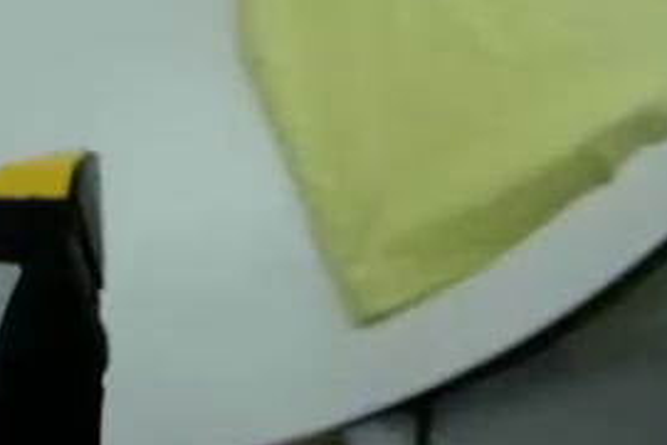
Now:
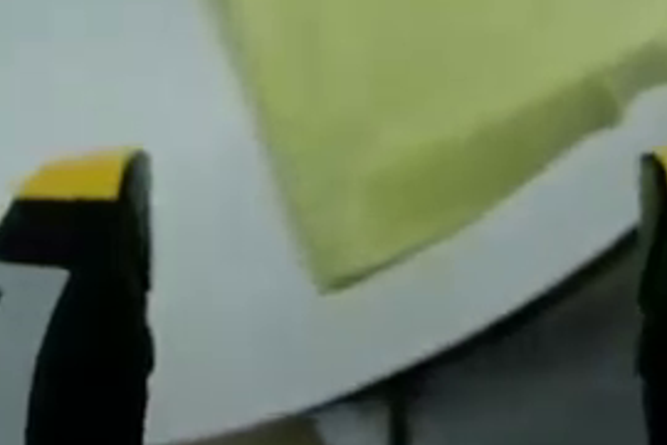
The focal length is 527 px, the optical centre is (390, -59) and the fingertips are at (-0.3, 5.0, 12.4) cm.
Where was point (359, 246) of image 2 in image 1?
[387, 288]
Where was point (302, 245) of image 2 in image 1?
[336, 289]
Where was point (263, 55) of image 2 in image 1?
[300, 135]
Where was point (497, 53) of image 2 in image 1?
[505, 124]
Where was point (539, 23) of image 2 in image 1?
[543, 96]
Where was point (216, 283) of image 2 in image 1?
[257, 322]
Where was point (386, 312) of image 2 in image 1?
[412, 342]
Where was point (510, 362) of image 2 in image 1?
[526, 383]
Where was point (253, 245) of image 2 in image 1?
[293, 290]
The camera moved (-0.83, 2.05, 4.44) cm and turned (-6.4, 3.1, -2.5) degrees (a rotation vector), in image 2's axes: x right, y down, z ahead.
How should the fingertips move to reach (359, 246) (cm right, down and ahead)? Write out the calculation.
Match in image 1: (387, 288)
Lens distortion: too large to triangulate
Estimated depth ≈ 18.4 cm
Right of the camera ≈ -1.2 cm
Down from the camera ≈ 12.1 cm
From the fingertips = (right, down, depth) - fingertips = (-1.2, 12.1, 18.4) - (-0.3, 5.0, 12.4) = (-0.9, 7.1, 6.0) cm
Would the fingertips close on that exact spot? no
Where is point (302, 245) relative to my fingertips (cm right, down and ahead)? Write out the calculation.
Match in image 1: (336, 289)
Lens distortion: too large to triangulate
Estimated depth ≈ 17.9 cm
Right of the camera ≈ -3.4 cm
Down from the camera ≈ 11.9 cm
From the fingertips = (right, down, depth) - fingertips = (-3.4, 11.9, 17.9) - (-0.3, 5.0, 12.4) = (-3.1, 6.9, 5.5) cm
Would the fingertips close on that exact spot? no
